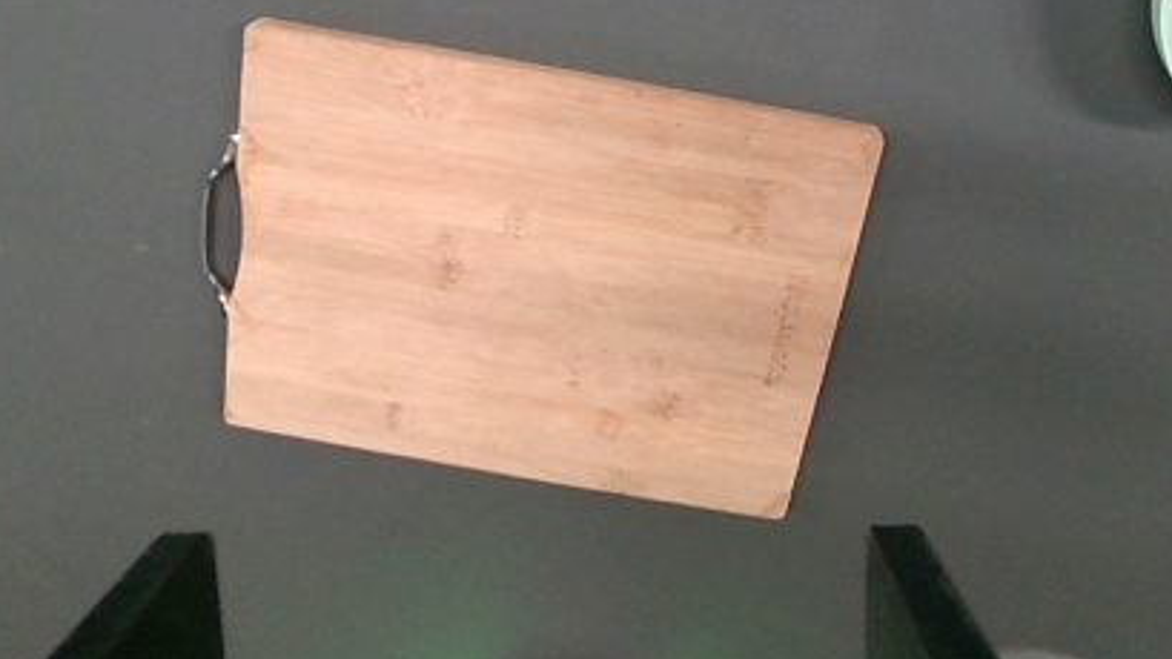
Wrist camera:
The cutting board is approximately thirteen inches in width.
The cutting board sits twenty-four inches from the camera.
